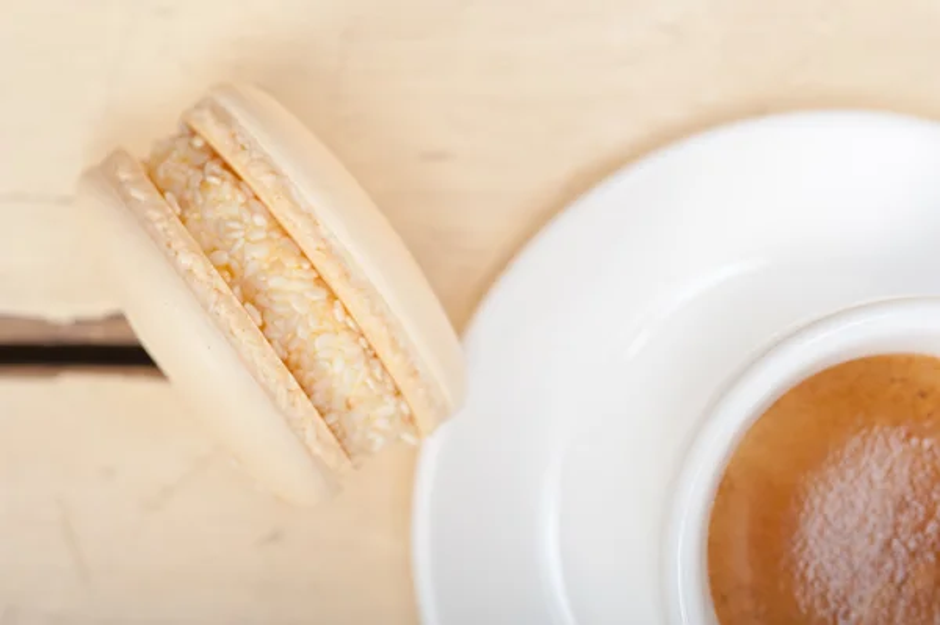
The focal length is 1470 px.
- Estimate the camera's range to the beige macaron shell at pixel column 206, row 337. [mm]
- 168 mm
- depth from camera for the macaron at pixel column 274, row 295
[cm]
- 17.6 cm
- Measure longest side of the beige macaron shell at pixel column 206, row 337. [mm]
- 46 mm
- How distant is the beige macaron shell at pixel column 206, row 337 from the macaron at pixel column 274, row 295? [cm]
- 1.2 cm
